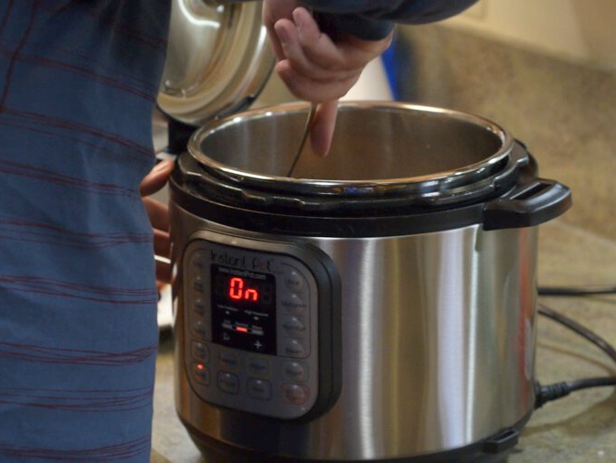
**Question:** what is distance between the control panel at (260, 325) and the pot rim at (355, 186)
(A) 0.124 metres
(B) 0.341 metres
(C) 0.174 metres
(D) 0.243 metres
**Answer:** (A)

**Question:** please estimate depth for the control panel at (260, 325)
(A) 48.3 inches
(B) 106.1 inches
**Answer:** (A)

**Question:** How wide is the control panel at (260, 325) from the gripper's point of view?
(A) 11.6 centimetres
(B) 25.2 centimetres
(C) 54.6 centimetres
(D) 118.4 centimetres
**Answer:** (A)

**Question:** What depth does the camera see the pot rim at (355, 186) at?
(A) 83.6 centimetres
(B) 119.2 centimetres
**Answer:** (B)

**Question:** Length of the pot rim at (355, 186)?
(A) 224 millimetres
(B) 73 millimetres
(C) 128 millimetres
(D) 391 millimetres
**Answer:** (A)

